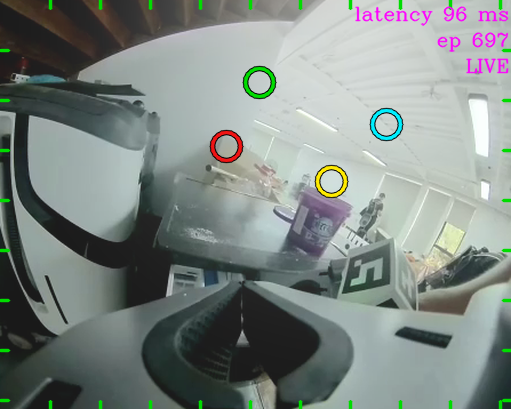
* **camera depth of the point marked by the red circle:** 1.52 meters
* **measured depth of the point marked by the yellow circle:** 5.85 meters
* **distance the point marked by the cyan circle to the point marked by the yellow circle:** 3.12 meters
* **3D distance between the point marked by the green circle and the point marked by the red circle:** 0.74 meters
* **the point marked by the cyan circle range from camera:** 2.82 meters
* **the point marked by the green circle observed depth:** 1.48 meters
